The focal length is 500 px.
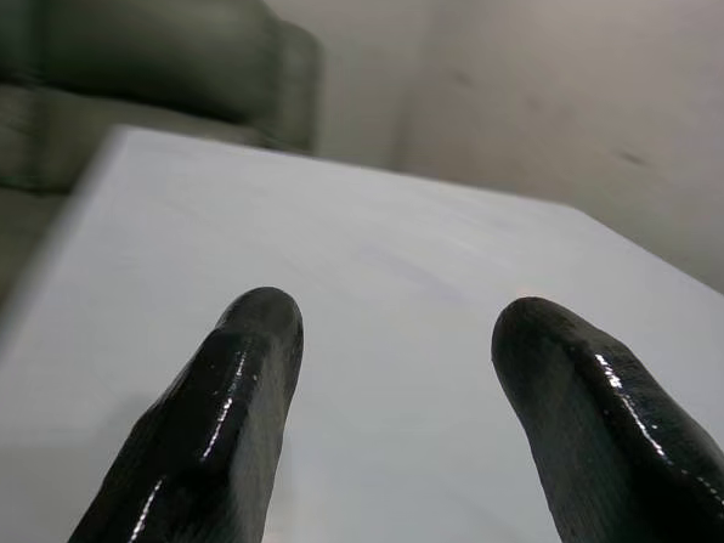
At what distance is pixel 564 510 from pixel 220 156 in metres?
0.676

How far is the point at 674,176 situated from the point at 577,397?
0.941 m

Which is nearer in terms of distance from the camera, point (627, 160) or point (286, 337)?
point (286, 337)

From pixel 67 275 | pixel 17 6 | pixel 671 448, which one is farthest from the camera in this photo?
pixel 17 6

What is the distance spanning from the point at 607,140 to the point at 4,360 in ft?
3.245

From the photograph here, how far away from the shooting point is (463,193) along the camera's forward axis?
2.523ft

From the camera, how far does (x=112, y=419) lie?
7.67 inches

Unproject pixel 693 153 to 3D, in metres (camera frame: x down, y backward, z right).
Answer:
(-0.201, -0.825, 0.564)

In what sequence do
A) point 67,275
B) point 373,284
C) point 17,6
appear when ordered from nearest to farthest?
1. point 67,275
2. point 373,284
3. point 17,6

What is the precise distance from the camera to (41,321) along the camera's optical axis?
0.240m

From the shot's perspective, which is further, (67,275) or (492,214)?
(492,214)

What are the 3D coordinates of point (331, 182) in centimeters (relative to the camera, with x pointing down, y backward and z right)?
(-12.0, -67.0, -4.1)

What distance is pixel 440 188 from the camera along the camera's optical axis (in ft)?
2.506

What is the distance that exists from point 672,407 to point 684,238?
925 mm

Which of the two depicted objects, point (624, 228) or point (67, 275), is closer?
point (67, 275)

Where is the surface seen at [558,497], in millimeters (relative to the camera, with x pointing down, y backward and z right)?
(35, -76, 31)

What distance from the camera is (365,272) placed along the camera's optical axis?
393mm

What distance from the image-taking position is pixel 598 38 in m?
0.956

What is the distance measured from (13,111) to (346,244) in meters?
0.939

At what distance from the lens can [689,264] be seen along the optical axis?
2.712ft

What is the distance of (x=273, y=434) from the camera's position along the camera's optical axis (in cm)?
7.7

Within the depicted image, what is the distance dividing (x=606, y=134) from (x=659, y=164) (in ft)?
0.385

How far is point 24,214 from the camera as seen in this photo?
0.889 metres
